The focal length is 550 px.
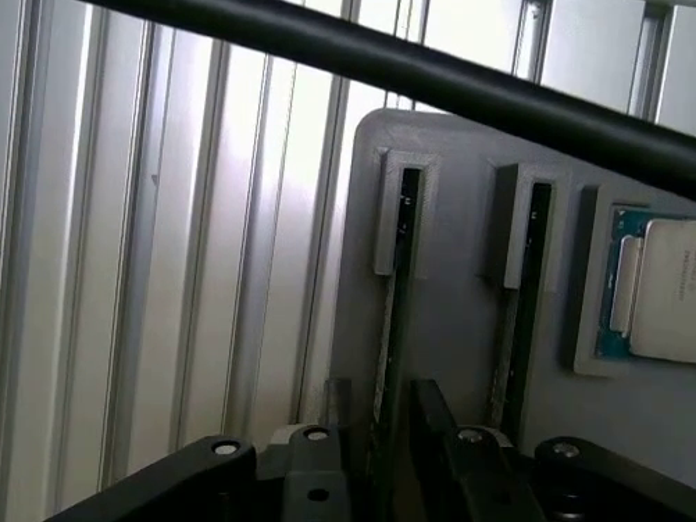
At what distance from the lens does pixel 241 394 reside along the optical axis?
186 millimetres

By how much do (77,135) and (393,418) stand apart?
137 millimetres

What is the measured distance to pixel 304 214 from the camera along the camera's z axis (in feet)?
0.589

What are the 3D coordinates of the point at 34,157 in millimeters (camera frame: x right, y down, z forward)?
(-104, -34, 177)

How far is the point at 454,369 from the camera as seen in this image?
177 mm

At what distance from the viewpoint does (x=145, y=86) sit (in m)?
0.175

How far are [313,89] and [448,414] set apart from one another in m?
0.108

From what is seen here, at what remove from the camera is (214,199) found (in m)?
0.179

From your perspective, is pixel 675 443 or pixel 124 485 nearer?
pixel 124 485

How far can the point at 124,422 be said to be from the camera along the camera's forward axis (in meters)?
0.186

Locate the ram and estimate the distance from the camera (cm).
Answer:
(398, 307), 16.8 cm

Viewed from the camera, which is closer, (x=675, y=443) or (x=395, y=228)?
(x=395, y=228)

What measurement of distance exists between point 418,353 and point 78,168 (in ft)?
0.415

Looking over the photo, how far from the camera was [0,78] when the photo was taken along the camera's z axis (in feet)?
0.568

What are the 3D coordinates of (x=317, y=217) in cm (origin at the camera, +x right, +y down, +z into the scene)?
(-1.0, -1.4, 18.0)

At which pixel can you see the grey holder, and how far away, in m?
[452,181], 0.172 m

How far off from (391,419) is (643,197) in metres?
0.102

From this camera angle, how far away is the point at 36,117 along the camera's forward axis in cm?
17.6

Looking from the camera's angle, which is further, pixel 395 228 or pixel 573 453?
pixel 395 228
